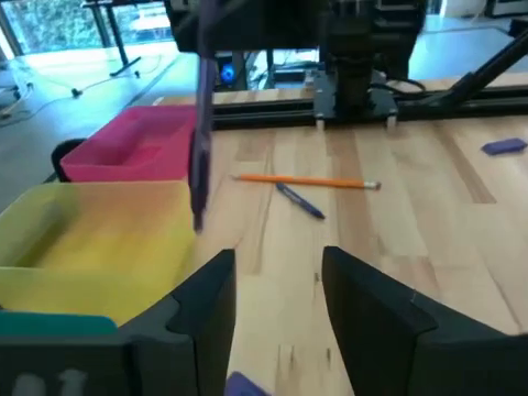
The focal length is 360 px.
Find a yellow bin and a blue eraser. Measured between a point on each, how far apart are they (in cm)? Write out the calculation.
Yellow bin: pixel (83, 251), depth ≈ 39.1 cm
Blue eraser: pixel (513, 144), depth ≈ 44.9 cm
Difference across the image ≈ 53.5 cm
Depth difference = 44.9 − 39.1 = 5.8 cm
Distance = √(difference across the image² + depth difference²) = √(53.5² + 5.8²) = 53.8 cm
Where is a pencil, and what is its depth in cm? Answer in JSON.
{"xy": [340, 183], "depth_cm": 43.2}
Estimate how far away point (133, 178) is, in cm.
40.5
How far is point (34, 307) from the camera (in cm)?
31.5
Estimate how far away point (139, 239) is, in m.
0.398
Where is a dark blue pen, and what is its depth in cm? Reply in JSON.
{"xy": [283, 188], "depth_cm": 44.0}
